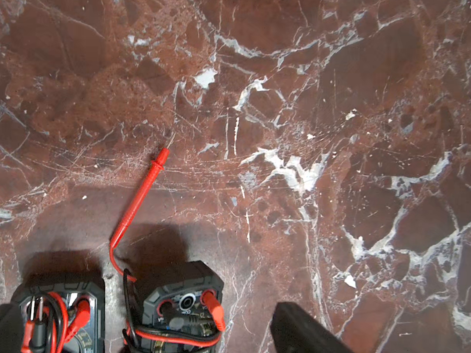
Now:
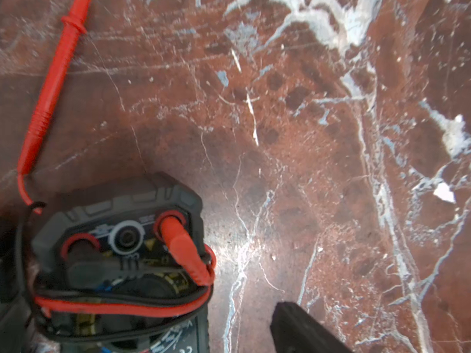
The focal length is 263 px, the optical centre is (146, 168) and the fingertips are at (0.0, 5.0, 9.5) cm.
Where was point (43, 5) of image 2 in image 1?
[139, 148]
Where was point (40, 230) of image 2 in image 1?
[148, 296]
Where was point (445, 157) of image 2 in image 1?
[352, 260]
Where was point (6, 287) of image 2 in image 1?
[103, 320]
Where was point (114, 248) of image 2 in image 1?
[180, 307]
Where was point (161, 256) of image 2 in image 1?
[200, 312]
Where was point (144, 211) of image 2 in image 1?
[198, 289]
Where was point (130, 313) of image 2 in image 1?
[185, 343]
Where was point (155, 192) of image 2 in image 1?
[203, 278]
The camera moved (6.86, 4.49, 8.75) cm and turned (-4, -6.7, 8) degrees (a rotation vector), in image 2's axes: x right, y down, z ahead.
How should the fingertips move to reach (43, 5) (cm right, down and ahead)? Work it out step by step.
In image 1: (139, 148)
Lens distortion: small
With the camera's turn undone = (139, 148) rotated by (4, 6.7, -8) degrees = (166, 128)
Parallax in x = 166 - 43 = 123 px
Pixels from centre = 166 - 146 = 20 px
Depth = (focal length * move right - pixels from centre * move ahead) / parallax = (263 * 6.86 - 20 * 8.75) / 123 = (1804.18 - 175) / 123 = 1629.18 / 123 = 13.2 cm
Right of the camera: about -5.2 cm
Down from the camera: about -7.7 cm
From the fingertips = (right, down, depth) - fingertips = (-5.2, -7.7, 13.2) - (0.0, 5.0, 9.5) = (-5.2, -12.7, 3.7) cm
Between the fingers? no
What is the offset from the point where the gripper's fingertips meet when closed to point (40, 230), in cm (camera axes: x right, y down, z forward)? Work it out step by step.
In image 1: (148, 296)
Lens distortion: small
With the camera's turn undone = (148, 296) rotated by (4, 6.7, -8) degrees = (195, 272)
Parallax in x = 195 - 40 = 155 px
Pixels from centre = 195 - 146 = 49 px
Depth = (focal length * move right - pixels from centre * move ahead) / parallax = (263 * 6.86 - 49 * 8.75) / 155 = (1804.18 - 428.75) / 155 = 1375.43 / 155 = 8.9 cm
Right of the camera = (x - centre x) * depth / focal length = (40 - 146) * 8.9 / 263 = -3.6 cm
Down from the camera = (y - centre y) * depth / focal length = (230 - 168) * 8.9 / 263 = 2.1 cm
From the fingertips = (right, down, depth) - fingertips = (-3.6, 2.1, 8.9) - (0.0, 5.0, 9.5) = (-3.6, -2.9, -0.6) cm
Between the fingers? no
